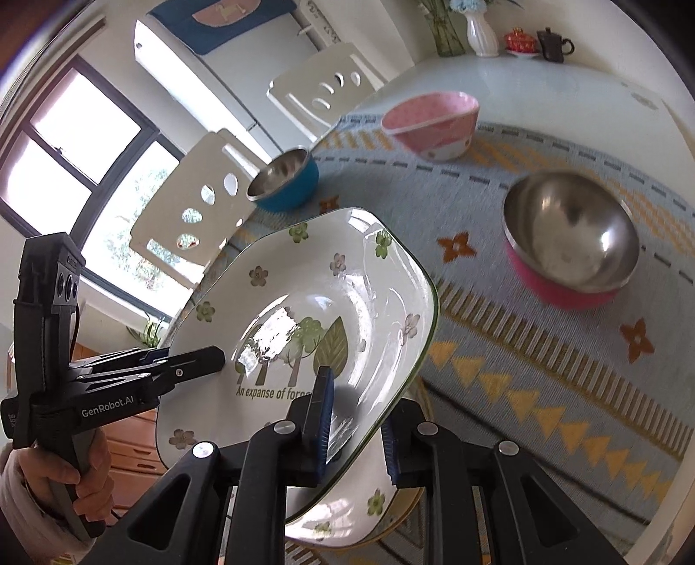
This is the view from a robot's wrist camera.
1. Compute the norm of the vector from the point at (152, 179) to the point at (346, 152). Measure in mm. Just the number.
1524
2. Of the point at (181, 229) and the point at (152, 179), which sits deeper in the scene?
point at (152, 179)
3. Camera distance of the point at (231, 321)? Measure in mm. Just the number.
191
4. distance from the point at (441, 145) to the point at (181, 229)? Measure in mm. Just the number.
567
